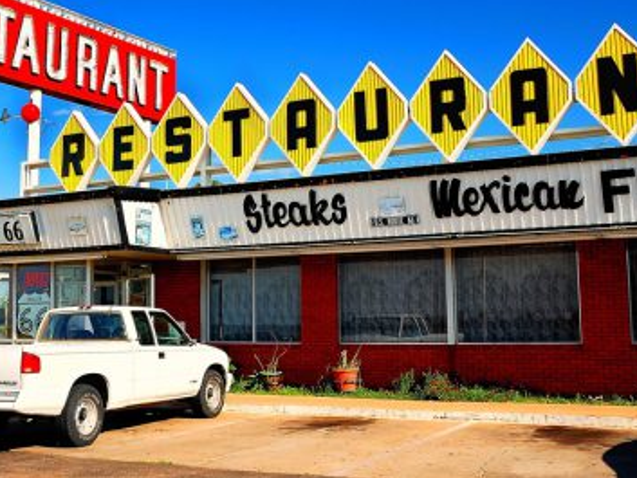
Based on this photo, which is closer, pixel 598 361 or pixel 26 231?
pixel 598 361

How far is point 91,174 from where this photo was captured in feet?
69.2

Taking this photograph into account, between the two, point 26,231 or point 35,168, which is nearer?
point 26,231

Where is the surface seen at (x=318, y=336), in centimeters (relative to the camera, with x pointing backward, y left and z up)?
(-1808, 1, -203)

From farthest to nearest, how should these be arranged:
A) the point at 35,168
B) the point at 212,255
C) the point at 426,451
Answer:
the point at 35,168 > the point at 212,255 > the point at 426,451

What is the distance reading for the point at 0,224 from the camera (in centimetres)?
1924

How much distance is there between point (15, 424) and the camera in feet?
46.1

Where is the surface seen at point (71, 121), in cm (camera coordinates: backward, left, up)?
(-2141, 625, 296)

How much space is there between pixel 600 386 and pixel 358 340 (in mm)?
4727

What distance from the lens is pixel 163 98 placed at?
2917 centimetres

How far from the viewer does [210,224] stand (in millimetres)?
18442

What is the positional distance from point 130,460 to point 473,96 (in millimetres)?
10028

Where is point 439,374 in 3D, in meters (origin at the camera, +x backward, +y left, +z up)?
(-16.77, -2.31, -2.59)

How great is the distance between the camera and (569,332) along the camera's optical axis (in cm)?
1603

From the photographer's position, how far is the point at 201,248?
61.1ft

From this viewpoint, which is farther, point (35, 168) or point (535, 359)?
point (35, 168)

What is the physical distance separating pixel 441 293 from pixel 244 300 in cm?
452

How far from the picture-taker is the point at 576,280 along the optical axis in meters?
16.1

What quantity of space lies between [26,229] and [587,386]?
12118mm

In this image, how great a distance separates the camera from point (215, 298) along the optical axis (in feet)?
64.0

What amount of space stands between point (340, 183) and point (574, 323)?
5.08 metres

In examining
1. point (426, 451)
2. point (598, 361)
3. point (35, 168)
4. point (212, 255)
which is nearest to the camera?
point (426, 451)

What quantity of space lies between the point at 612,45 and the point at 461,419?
7.36 m
